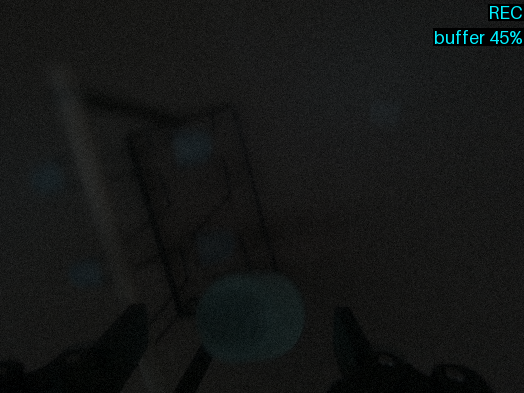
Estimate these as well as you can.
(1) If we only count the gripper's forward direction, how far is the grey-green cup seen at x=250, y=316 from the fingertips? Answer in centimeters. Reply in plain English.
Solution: Still 6.5 cm.
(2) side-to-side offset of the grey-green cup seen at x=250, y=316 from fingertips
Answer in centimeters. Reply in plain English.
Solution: Best guess: 0.1 cm to the right.
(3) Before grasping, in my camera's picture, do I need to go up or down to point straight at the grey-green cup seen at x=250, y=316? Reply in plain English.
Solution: Down, in its own frame.
